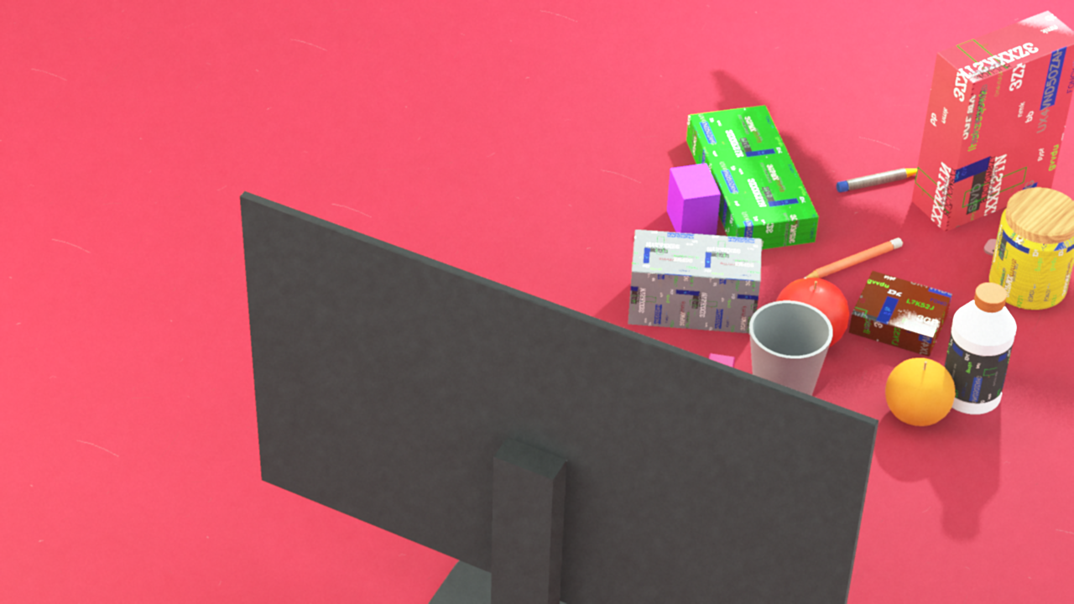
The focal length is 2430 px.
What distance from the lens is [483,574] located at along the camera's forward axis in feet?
7.439

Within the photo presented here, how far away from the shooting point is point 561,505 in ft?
6.685

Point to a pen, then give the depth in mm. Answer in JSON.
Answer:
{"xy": [856, 258], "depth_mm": 2603}

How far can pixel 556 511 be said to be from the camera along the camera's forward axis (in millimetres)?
2030

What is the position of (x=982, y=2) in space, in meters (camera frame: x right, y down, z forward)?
(0.544, -0.365, 2.963)

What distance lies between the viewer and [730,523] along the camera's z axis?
1963 millimetres

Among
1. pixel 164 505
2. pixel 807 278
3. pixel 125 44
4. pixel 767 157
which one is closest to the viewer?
pixel 164 505

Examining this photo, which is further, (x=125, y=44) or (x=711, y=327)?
(x=125, y=44)

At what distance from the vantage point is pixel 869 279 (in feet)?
8.366

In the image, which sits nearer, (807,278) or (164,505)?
(164,505)

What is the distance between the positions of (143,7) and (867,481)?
4.480ft

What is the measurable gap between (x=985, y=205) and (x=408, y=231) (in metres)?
0.632

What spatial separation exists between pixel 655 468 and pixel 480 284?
0.208 meters

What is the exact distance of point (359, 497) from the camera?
2.175 m

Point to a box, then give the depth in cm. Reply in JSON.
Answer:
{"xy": [753, 177], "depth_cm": 265.2}

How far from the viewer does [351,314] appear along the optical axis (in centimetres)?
202.0

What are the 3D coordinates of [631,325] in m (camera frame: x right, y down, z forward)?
(0.098, 0.024, 2.532)

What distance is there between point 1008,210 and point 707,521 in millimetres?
700

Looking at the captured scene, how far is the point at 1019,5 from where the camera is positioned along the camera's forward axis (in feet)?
9.715
